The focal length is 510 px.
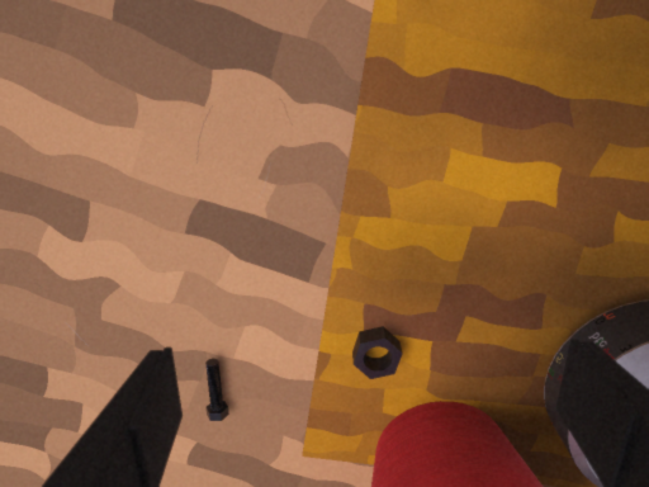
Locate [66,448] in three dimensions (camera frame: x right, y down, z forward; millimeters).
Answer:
(-131, 104, 259)

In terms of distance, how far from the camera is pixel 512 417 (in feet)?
0.810

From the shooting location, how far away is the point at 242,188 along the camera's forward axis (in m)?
0.207

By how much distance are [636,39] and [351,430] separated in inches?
8.02

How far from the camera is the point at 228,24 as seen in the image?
185 millimetres

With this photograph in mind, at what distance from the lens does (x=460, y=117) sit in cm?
19.5

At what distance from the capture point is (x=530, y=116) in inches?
7.64

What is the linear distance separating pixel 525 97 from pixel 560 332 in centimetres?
10.7

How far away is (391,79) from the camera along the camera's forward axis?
0.190 meters

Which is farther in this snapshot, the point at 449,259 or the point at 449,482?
the point at 449,259

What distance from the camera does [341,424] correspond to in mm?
250

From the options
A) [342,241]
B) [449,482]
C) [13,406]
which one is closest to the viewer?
[449,482]

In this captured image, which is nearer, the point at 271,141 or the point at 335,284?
the point at 271,141

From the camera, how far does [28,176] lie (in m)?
0.207

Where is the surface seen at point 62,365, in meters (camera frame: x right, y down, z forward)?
(-0.123, 0.058, 0.241)

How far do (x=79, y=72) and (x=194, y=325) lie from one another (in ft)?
0.372

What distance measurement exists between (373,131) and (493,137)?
47 mm
